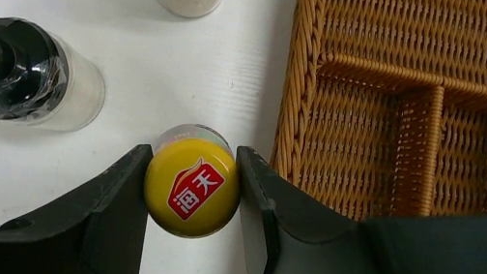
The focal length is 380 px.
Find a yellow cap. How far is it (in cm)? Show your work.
Location: (191, 194)
Endpoints: (191, 138), (191, 236)
Size in pixels = 236 - 138 = 98 px
Real size ≈ 3.2 cm
Depth = focal length · real size / size in pixels = 380 · 3.2 / 98 = 12.4 cm
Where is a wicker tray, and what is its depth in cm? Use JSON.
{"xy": [400, 116], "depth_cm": 30.9}
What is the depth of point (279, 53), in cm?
32.5
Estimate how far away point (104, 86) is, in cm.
31.5
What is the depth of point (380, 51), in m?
0.322
